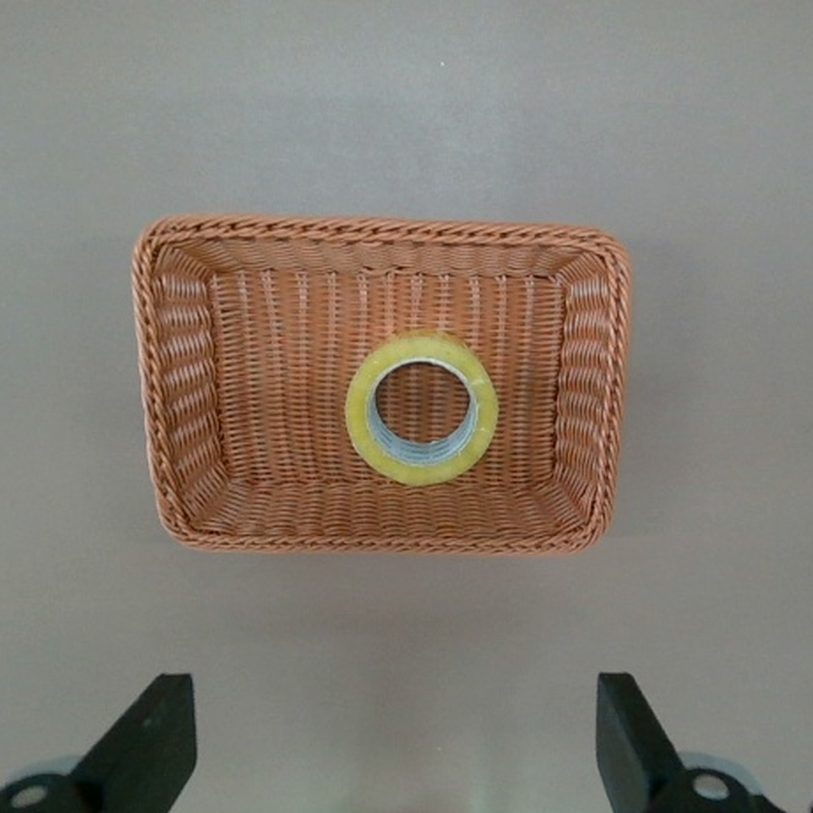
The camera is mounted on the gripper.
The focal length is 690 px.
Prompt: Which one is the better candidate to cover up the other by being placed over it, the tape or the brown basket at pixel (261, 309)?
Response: the brown basket

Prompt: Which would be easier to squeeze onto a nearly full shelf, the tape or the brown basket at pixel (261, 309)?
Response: the tape

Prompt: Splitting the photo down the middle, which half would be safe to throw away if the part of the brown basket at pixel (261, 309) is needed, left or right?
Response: right

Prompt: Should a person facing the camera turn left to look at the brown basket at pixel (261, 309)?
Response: no

